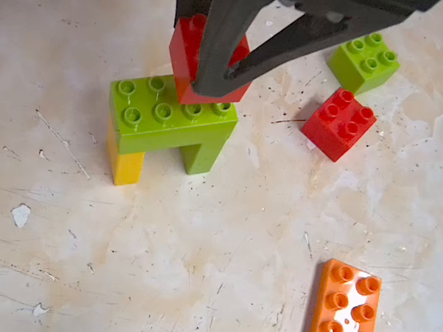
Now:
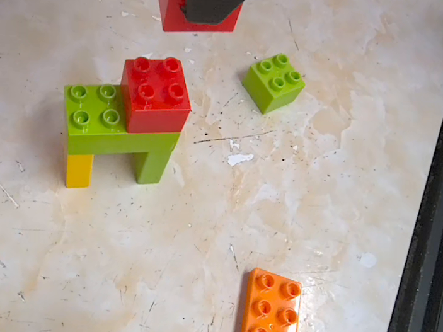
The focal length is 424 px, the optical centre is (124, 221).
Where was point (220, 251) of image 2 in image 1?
[294, 238]
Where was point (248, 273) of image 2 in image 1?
[323, 263]
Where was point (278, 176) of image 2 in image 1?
[361, 162]
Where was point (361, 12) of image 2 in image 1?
out of view
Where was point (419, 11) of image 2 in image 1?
out of view
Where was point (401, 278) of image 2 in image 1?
out of view
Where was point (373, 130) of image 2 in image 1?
out of view
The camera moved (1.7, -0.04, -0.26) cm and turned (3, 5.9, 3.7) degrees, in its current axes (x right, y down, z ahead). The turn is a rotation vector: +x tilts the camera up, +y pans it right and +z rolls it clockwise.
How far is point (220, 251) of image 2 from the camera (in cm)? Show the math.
Match in image 1: (294, 238)
Lens distortion: small
Corrected for the turn = (294, 238) rotated by (-3, -5.9, -3.7) degrees = (247, 250)
Shift in x = 247 − 220 = 27 px
Pixels from centre = 247 − 124 = 123 px
Depth = (focal length × move right − pixels from centre × move ahead) / shift = (424 × 1.7 − 123 × (-0.26)) / 27 = (720.8 − (-31.98)) / 27 = 752.78 / 27 = 27.9 cm
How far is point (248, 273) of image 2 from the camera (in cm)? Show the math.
Match in image 1: (323, 263)
Lens distortion: small
Corrected for the turn = (323, 263) rotated by (-3, -5.9, -3.7) degrees = (276, 272)
Shift in x = 276 − 248 = 28 px
Pixels from centre = 276 − 124 = 152 px
Depth = (focal length × move right − pixels from centre × move ahead) / shift = (424 × 1.7 − 152 × (-0.26)) / 28 = (720.8 − (-39.52)) / 28 = 760.32 / 28 = 27.2 cm
